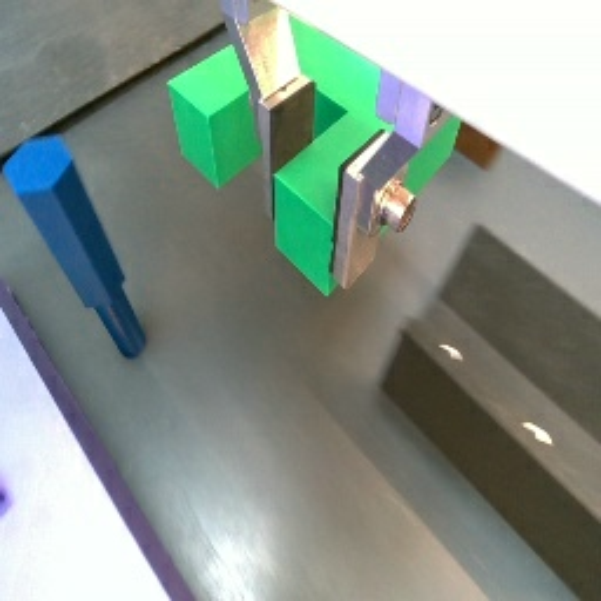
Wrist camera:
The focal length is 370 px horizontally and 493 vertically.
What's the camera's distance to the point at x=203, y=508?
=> 17.5 centimeters
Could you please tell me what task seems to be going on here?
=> The gripper seems to be picking up or placing a green block.
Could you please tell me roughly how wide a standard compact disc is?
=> A standard compact disc is about 12 centimetres in diameter.
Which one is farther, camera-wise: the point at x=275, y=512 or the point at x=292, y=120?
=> The point at x=275, y=512
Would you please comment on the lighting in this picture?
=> The lighting is bright but uneven, with washed-out white areas and a shiny reflection on the grey surface.
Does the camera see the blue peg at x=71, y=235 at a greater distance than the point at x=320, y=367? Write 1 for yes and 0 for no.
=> 0
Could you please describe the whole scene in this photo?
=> A two-fingered metal gripper is holding a bright green, blocky piece above a smooth grey surface. A blue peg with a six-sided upper part and a narrower end is on the left, and a dark, step-shaped piece with two holes is on the right. Bright white areas fill the upper right and lower left corners.
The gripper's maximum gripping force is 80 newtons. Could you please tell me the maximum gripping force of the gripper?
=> 80 newtons
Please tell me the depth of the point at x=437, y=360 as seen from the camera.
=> 15.8 centimeters
